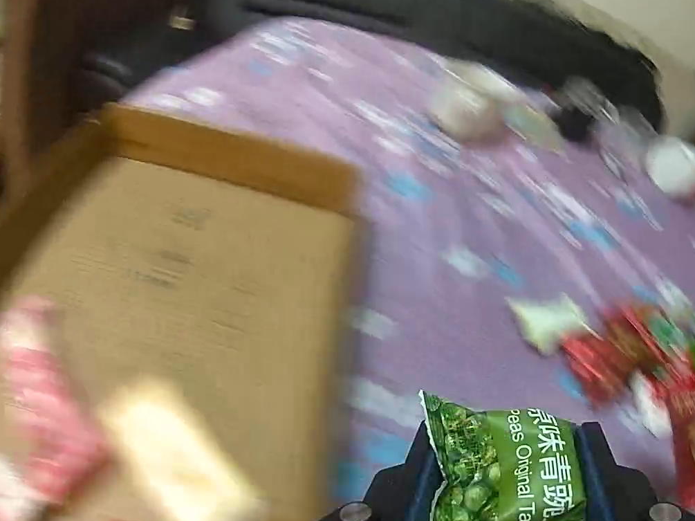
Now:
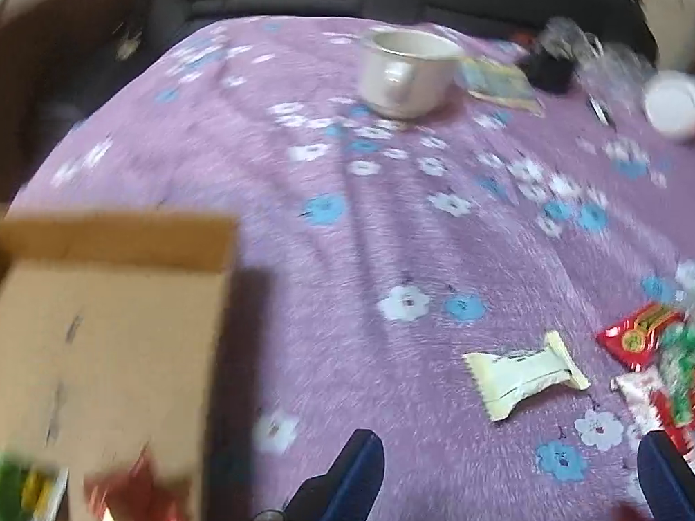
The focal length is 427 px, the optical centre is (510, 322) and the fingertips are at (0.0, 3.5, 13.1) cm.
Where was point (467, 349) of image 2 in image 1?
[515, 304]
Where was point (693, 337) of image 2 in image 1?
[670, 327]
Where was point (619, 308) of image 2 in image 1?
[617, 301]
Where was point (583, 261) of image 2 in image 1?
[592, 266]
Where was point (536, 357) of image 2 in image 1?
[565, 311]
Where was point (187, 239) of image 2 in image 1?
[315, 177]
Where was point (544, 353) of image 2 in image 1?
[570, 310]
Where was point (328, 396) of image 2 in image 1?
[418, 312]
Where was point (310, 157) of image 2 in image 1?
[392, 148]
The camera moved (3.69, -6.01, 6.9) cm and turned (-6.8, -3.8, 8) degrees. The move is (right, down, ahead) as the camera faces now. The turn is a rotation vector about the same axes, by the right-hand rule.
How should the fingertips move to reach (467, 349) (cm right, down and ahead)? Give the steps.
In image 1: (515, 304)
Lens distortion: small
With the camera's turn undone = (515, 304) rotated by (6.8, 3.8, -8) degrees = (537, 250)
Parallax in y = 250 − 349 = -99 px
Pixels from centre = 250 − 322 = -72 px
Depth = (focal length × move down − pixels from centre × move ahead) ÷ parallax = (427 × (-6.01) − (-72) × 6.9) ÷ (-99) = (-2566.27 − (-496.8)) ÷ (-99) = -2069.47 ÷ (-99) = 20.9 cm
Right of the camera = (x − centre x) × depth ÷ focal length = (467 − 510) × 20.9 ÷ 427 = -2.1 cm
Down from the camera = (y − centre y) × depth ÷ focal length = (349 − 322) × 20.9 ÷ 427 = 1.3 cm
Offset = (right, down, depth) − fingertips = (-2.1, 1.3, 20.9) − (0.0, 3.5, 13.1) = (-2.1, -2.2, 7.8) cm
Between the fingers? no
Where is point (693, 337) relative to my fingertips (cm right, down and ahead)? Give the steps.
In image 1: (670, 327)
Lens distortion: small
With the camera's turn undone = (670, 327) rotated by (6.8, 3.8, -8) degrees = (700, 250)
Parallax in y = 250 − 337 = -87 px
Pixels from centre = 250 − 322 = -72 px
Depth = (focal length × move down − pixels from centre × move ahead) ÷ parallax = (427 × (-6.01) − (-72) × 6.9) ÷ (-87) = (-2566.27 − (-496.8)) ÷ (-87) = -2069.47 ÷ (-87) = 23.8 cm
Right of the camera ≈ 10.9 cm
Down from the camera ≈ 0.9 cm
Offset = (right, down, depth) − fingertips = (10.9, 0.9, 23.8) − (0.0, 3.5, 13.1) = (10.9, -2.6, 10.7) cm
Between the fingers? no
